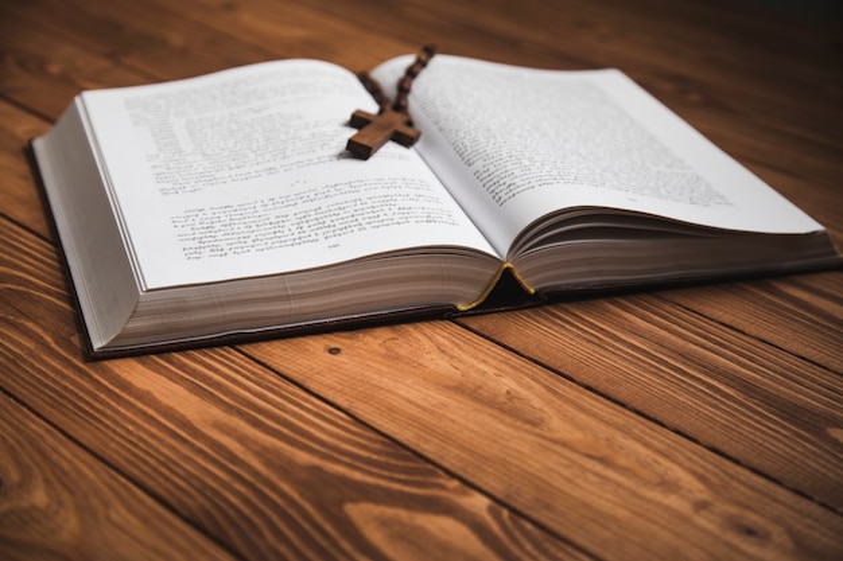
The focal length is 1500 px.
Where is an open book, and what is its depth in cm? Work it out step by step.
Location: (396, 217)
Edge pixels: (53, 210), (807, 217)
Size in pixels = sqrt((807 - 53)**2 + (217 - 210)**2) = 754 px
True size ~ 26.2 cm
Depth = focal length * true size / size in pixels = 1500 * 26.2 / 754 = 52.1 cm
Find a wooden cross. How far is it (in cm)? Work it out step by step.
Location: (388, 113)
Edge pixels: (360, 158), (430, 45)
Size in pixels = sqrt((430 - 360)**2 + (158 - 45)**2) = 133 px
True size ~ 4.9 cm
Depth = focal length * true size / size in pixels = 1500 * 4.9 / 133 = 55.3 cm
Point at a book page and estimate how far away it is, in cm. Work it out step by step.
Location: (574, 148)
Edge pixels: (376, 76), (816, 225)
Size in pixels = sqrt((816 - 376)**2 + (225 - 76)**2) = 465 px
True size ~ 17.3 cm
Depth = focal length * true size / size in pixels = 1500 * 17.3 / 465 = 55.8 cm
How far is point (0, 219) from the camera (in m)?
0.533
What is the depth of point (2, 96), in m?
0.621
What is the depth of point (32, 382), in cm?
46.0
